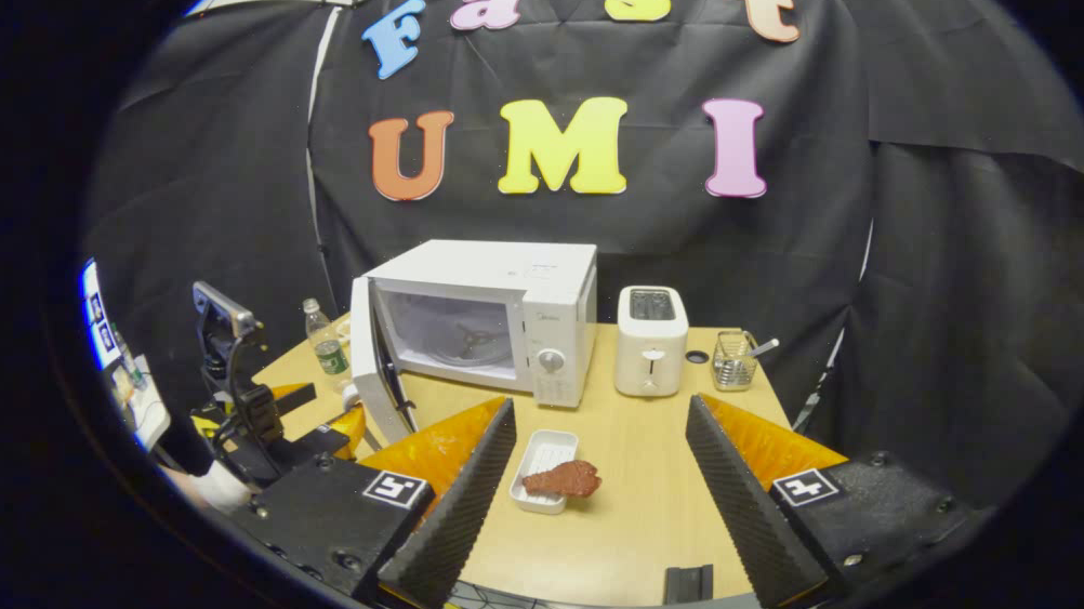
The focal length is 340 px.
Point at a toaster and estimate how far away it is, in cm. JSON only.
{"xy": [652, 341], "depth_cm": 55.7}
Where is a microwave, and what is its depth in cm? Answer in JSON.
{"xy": [481, 320], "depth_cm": 76.3}
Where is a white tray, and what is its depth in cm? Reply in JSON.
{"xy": [539, 461], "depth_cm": 42.6}
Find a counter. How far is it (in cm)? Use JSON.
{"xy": [638, 511], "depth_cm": 34.7}
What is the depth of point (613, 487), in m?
0.394
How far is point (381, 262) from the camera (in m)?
1.018
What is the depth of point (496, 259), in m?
0.654
